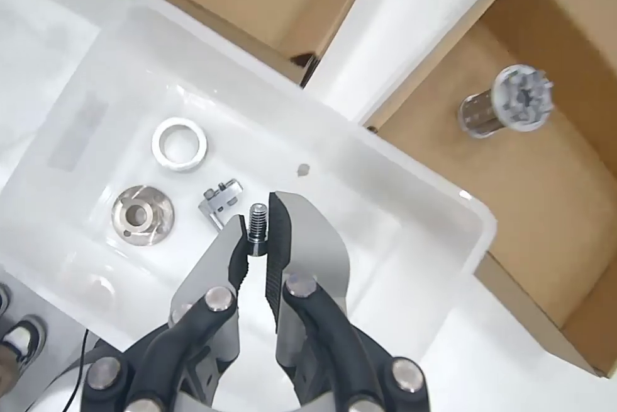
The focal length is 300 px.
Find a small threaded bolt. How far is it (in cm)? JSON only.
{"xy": [255, 236], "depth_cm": 11.1}
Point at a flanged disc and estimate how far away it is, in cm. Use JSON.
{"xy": [142, 213], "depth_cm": 27.3}
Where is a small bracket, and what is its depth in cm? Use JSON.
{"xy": [219, 200], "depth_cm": 26.9}
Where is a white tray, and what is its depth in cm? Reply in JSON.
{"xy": [441, 223], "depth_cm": 23.3}
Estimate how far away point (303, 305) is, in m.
0.080
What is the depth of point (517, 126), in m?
0.244
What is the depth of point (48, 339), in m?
0.752
